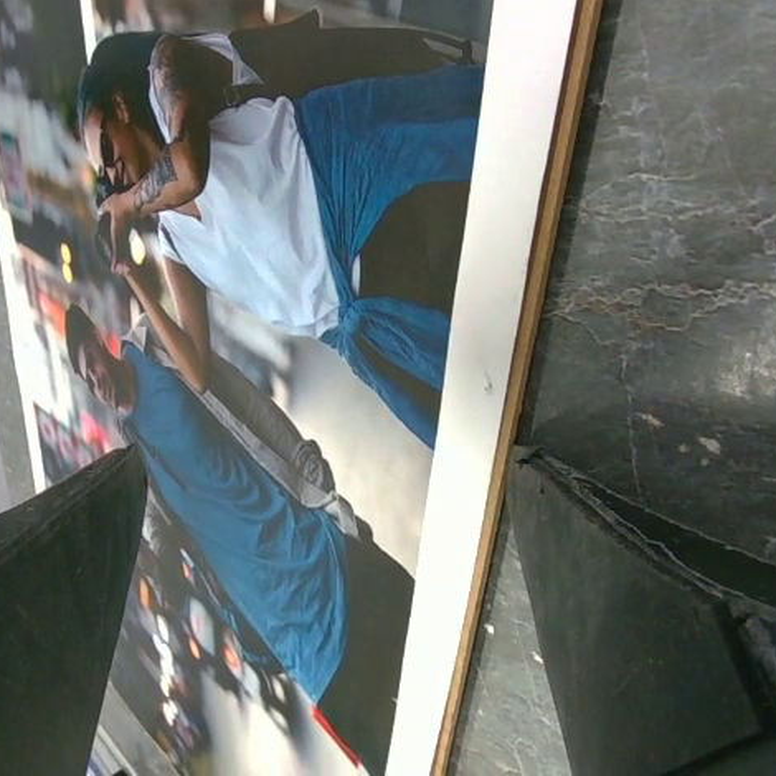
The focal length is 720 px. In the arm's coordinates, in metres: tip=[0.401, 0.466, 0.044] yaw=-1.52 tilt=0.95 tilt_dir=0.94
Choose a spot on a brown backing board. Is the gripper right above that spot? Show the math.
Brown backing board: pixel (519, 375)
Spot straight below the gripper: (420, 423)
Gap right in the image ≈ 0.025 m
Gap up in the image ≈ 0.019 m
Image right, in the arm's axes = (cos(yaw), sin(yaw)) = (cos(-1.52), sin(-1.52)) = (0.051, -0.999)
Image up, in the arm's axes = (-sin(yaw), cos(yaw)) = (0.999, 0.051)
Move = gap right × image right + gap up × image up = 0.025 × (0.051, -0.999) + 0.019 × (0.999, 0.051) = (0.020, -0.024) m
Target = tip + move = (0.401, 0.466) + (0.020, -0.024) = (0.421, 0.442) m
Distance to move = √(0.020² + (-0.024)²) = 0.031 m
Lined up (within 0.02 m)? 0.031 ≥ 0.02, so no
